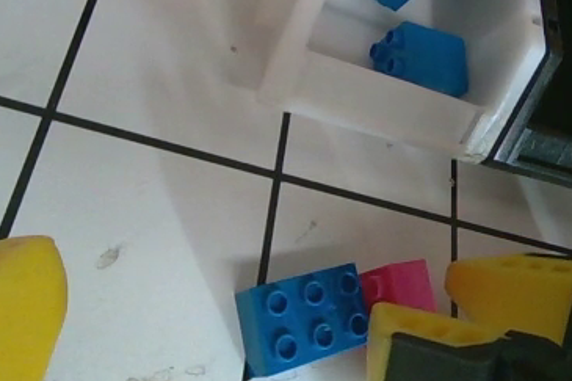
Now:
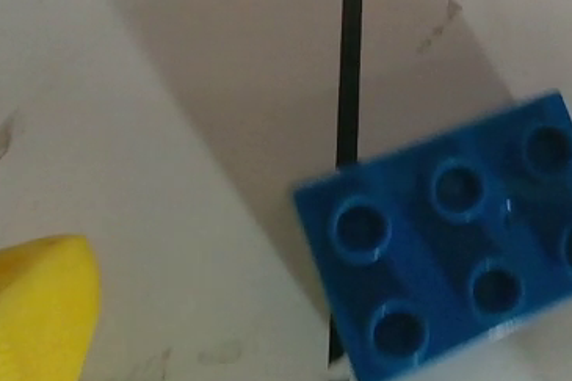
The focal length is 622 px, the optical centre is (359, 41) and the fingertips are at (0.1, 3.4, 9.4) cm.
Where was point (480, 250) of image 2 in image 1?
[319, 320]
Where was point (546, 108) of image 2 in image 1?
[348, 268]
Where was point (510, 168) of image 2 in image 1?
[334, 289]
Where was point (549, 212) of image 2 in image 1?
[345, 309]
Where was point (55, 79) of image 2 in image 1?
[142, 230]
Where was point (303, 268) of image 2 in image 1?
[235, 335]
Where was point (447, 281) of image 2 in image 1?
[306, 331]
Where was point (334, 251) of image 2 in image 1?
[267, 310]
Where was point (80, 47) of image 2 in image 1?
[154, 217]
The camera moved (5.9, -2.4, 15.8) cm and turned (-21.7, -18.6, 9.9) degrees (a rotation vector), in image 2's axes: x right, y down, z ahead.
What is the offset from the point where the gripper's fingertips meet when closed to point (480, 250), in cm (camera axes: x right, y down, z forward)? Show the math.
Same point in image 1: (319, 320)
Lens distortion: small
With the camera's turn undone = (319, 320) rotated by (21.7, 18.6, -9.9) degrees = (548, 58)
Parallax in y = 58 - 250 = -192 px
Pixels from centre = 58 - 41 = 17 px
Depth = (focal length * move down - pixels from centre * move ahead) / parallax = (622 * (-2.4) - 17 * 15.8) / (-192) = (-1492.8 - 268.6) / (-192) = -1761.4 / (-192) = 9.2 cm
Right of the camera = (x - centre x) * depth / focal length = (480 - 359) * 9.2 / 622 = 1.8 cm
Down from the camera = (y - centre y) * depth / focal length = (250 - 41) * 9.2 / 622 = 3.1 cm
From the fingertips = (right, down, depth) - fingertips = (1.8, 3.1, 9.2) - (0.1, 3.4, 9.4) = (1.7, -0.3, -0.2) cm
Between the fingers? yes
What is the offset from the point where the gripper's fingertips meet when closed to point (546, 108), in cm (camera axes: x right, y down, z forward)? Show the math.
Same point in image 1: (348, 268)
Lens distortion: small
With the camera's turn undone = (348, 268) rotated by (21.7, 18.6, -9.9) degrees = (571, 8)
Parallax in y = 8 - 108 = -100 px
Pixels from centre = 8 - 41 = -33 px
Depth = (focal length * move down - pixels from centre * move ahead) / parallax = (622 * (-2.4) - (-33) * 15.8) / (-100) = (-1492.8 - (-521.4)) / (-100) = -971.4 / (-100) = 9.7 cm
Right of the camera = (x - centre x) * depth / focal length = (546 - 359) * 9.7 / 622 = 2.9 cm
Down from the camera = (y - centre y) * depth / focal length = (108 - 41) * 9.7 / 622 = 1.0 cm
From the fingertips = (right, down, depth) - fingertips = (2.9, 1.0, 9.7) - (0.1, 3.4, 9.4) = (2.8, -2.4, 0.3) cm
Between the fingers? no
